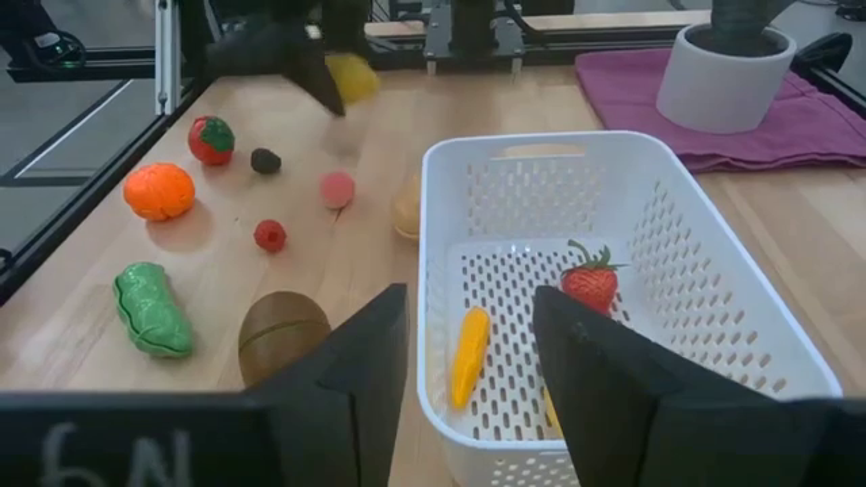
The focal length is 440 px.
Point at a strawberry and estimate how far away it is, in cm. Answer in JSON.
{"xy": [590, 283], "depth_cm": 26.9}
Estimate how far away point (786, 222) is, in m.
0.342
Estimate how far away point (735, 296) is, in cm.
21.3
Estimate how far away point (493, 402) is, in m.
0.248
